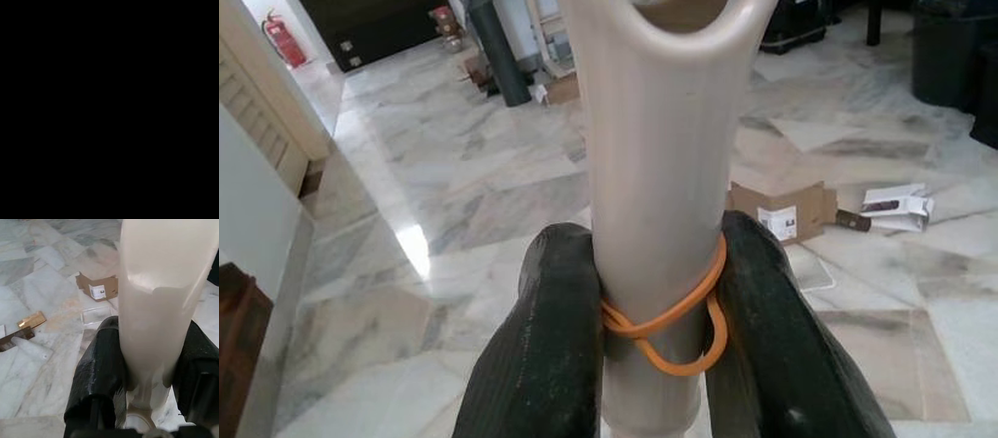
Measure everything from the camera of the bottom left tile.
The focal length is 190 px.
how far away is the spot at pixel (25,332) from the camera in this shot
Measure in centimetres.
95.6
Estimate the distance between the camera and the spot at pixel (110,288). Measure in centimetres.
101.5
The spot at pixel (65,307) and the spot at pixel (158,379): which is further from the camera?
spot at pixel (65,307)
How far does the spot at pixel (15,385) lie from the point of view of this shot (centimetres)?
85.0
